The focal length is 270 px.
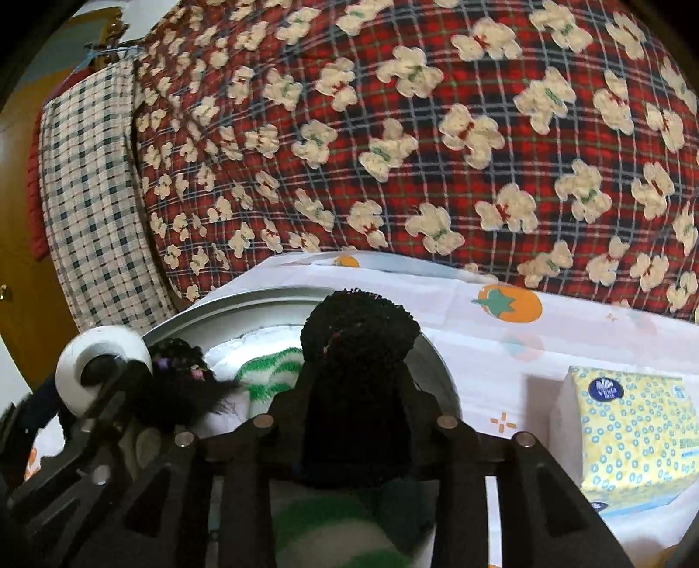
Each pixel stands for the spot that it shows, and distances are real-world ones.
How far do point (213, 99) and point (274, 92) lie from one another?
0.548ft

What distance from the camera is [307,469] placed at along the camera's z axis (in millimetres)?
68

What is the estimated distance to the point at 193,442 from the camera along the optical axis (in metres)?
0.06

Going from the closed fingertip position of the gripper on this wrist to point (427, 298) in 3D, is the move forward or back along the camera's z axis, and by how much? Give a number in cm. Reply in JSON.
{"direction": "forward", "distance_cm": 19.3}

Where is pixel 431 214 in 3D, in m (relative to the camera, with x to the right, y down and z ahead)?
(0.099, -0.109, 0.314)

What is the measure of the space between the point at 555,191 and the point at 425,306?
21.1cm

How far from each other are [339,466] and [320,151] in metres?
0.37

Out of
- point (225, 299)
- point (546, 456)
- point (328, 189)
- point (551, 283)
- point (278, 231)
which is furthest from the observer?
point (278, 231)

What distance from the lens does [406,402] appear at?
3.49 inches

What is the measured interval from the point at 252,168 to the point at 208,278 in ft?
1.23

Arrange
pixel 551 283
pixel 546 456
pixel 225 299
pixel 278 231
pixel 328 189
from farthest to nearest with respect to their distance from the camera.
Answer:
pixel 278 231
pixel 328 189
pixel 551 283
pixel 225 299
pixel 546 456

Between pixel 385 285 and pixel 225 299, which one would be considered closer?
pixel 225 299

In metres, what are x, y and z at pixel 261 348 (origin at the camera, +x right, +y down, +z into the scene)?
(-0.086, 0.045, 0.242)

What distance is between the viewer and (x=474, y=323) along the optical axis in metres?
0.27

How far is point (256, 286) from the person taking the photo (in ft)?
1.34

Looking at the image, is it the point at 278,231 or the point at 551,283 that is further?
the point at 278,231

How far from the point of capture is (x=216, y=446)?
0.07 m

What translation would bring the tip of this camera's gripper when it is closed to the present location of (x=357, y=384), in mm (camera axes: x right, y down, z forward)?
(1, -6, -34)

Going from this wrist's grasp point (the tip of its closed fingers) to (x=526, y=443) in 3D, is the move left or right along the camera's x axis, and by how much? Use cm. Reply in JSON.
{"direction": "right", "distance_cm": 5.3}

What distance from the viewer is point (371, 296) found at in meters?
0.14

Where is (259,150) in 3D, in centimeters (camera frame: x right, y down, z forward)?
(-15.1, -24.7, 36.9)

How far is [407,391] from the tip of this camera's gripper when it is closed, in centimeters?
4.0

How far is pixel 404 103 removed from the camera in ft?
0.80

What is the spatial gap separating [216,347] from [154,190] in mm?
660

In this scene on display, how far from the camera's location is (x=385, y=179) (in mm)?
312

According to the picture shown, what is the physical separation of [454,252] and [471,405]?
0.21m
